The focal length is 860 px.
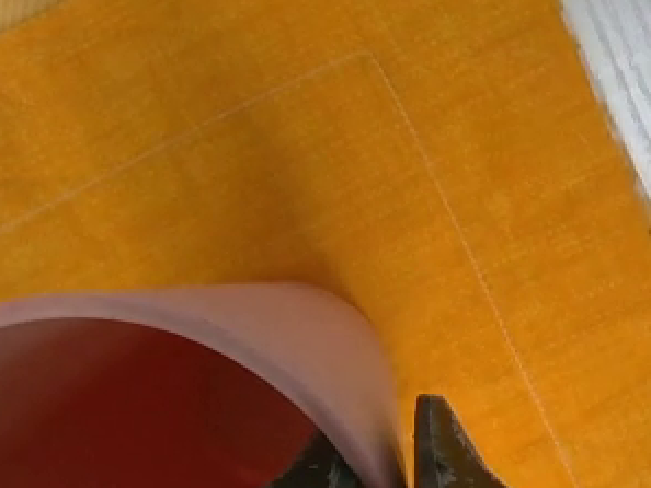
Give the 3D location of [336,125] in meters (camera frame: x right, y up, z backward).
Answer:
(0.003, 0.031, -0.226)

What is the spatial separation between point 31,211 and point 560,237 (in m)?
0.142

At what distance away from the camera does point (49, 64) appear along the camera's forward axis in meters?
0.230

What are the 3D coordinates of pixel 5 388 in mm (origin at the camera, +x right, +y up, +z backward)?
(-53, -24, -148)

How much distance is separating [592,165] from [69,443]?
0.143 meters

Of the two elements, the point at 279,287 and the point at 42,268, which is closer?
the point at 279,287

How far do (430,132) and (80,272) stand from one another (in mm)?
103

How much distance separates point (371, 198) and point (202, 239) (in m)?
0.047

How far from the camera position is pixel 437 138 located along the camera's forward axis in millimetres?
225

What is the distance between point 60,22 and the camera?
0.227 m

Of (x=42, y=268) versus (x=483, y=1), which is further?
(x=42, y=268)

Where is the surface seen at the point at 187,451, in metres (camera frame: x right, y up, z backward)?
(-0.035, -0.054, -0.223)

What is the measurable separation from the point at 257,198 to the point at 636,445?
0.424 ft

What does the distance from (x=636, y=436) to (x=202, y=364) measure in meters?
0.125

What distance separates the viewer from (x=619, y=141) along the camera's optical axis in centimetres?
22.1

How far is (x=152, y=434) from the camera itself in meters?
0.211

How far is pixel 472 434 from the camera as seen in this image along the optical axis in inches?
9.53

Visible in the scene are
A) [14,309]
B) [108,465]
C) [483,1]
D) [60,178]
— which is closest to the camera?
[14,309]

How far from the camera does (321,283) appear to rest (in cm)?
23.7

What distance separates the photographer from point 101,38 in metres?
0.227

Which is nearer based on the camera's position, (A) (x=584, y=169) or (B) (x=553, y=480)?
(A) (x=584, y=169)

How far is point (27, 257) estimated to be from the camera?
0.243 meters

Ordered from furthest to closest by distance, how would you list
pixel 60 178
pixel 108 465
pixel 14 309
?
pixel 60 178 > pixel 108 465 > pixel 14 309
